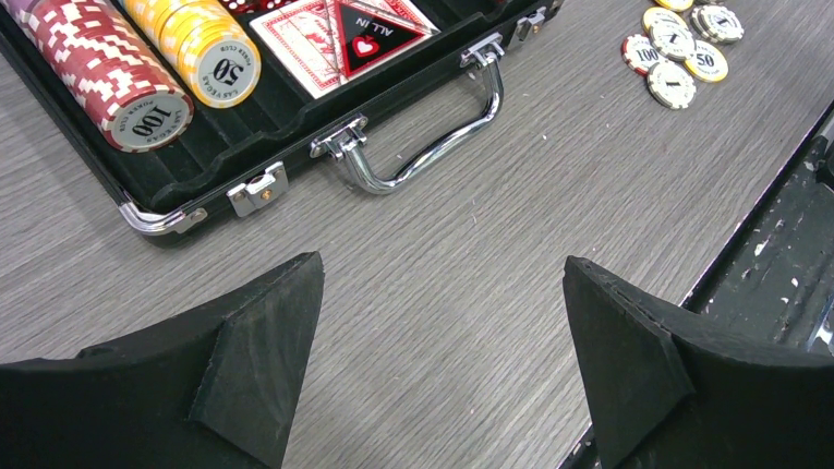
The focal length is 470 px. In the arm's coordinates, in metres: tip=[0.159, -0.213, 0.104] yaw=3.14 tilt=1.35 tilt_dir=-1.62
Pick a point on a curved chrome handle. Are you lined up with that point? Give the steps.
Curved chrome handle: pixel (342, 144)
Where the gripper would land if lowered straight down: (403, 331)
Gap right in the image: about -0.038 m
Gap up in the image: about 0.082 m
Image right, in the arm's axes = (cos(yaw), sin(yaw)) = (cos(3.14), sin(3.14)) = (-1.000, 0.002)
Image up, in the arm's axes = (-sin(yaw), cos(yaw)) = (-0.002, -1.000)
Move = gap right * image right + gap up * image up = -0.038 * (-1.000, 0.002) + 0.082 * (-0.002, -1.000) = (0.038, -0.082) m
New position = tip + move = (0.159, -0.213) + (0.038, -0.082) = (0.197, -0.295) m
Length of the move = sqrt(0.038^2 + (-0.082)^2) = 0.090 m
Lined up (within 0.02 m)? 0.090 >= 0.02, so no
